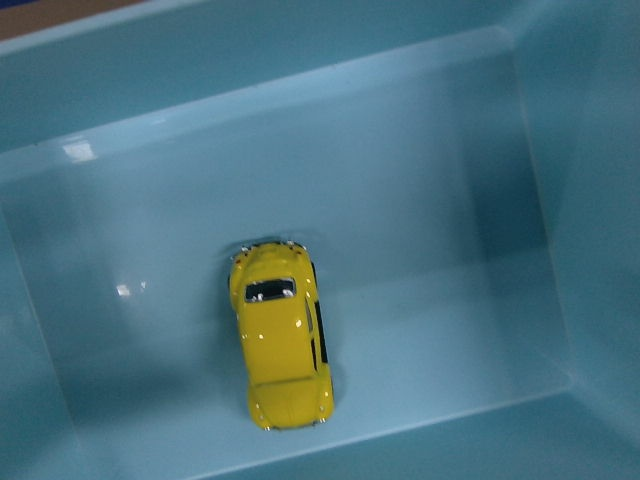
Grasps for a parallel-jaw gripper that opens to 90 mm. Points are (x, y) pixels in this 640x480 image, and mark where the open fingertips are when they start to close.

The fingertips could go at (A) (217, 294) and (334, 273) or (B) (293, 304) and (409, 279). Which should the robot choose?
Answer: A

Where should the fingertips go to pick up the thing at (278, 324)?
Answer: [[230, 338], [343, 324]]

